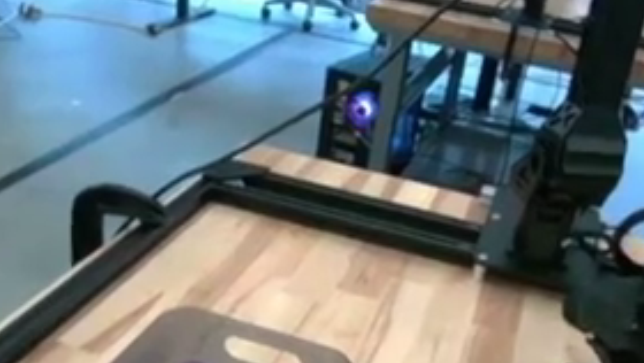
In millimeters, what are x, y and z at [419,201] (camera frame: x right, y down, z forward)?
(117, 25, 904)

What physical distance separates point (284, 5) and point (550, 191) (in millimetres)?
4946

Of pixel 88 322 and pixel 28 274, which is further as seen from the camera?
pixel 28 274

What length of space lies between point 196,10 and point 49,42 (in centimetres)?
134.2

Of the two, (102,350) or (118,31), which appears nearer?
(102,350)

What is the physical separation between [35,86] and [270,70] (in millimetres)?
1350

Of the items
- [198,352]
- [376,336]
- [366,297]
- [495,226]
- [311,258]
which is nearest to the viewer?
[198,352]

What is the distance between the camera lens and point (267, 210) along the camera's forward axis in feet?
2.76

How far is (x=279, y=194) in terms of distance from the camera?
2.841 ft

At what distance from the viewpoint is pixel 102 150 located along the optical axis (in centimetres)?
310.4

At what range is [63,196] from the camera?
2.69 meters

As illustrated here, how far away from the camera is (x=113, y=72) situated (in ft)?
13.33

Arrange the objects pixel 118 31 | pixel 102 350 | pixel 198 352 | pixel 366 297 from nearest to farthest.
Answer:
pixel 198 352 → pixel 102 350 → pixel 366 297 → pixel 118 31

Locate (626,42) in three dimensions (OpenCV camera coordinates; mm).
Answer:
(264, -119, 665)

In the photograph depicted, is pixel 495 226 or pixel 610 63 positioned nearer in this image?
pixel 610 63

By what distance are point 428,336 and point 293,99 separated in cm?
342.5

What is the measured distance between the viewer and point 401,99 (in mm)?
2655

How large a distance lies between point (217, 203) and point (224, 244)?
9.8 centimetres

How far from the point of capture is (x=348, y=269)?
75.2cm

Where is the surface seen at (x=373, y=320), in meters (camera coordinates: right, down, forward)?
(0.047, 0.128, 0.672)

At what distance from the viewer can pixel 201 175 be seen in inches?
34.22

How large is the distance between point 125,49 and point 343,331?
4.11 meters

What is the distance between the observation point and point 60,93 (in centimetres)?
366.8
